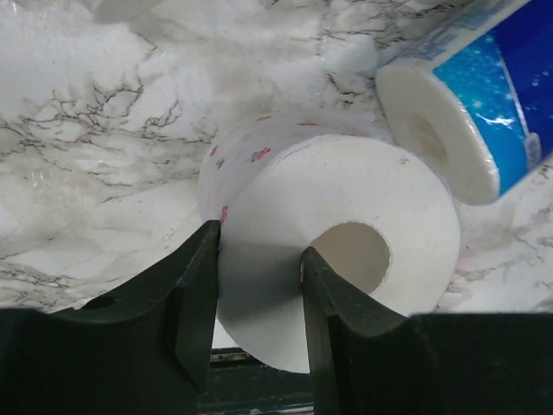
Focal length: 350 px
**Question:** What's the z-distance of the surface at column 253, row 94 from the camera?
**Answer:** ~24.8 centimeters.

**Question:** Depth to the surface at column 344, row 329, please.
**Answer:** ~3.3 centimeters.

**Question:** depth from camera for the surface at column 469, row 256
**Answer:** ~34.2 centimeters.

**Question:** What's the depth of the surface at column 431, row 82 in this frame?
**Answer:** ~18.3 centimeters.

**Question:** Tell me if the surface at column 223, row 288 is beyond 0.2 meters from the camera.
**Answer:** No.

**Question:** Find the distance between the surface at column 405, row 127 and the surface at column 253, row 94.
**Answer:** ~10.9 centimeters.

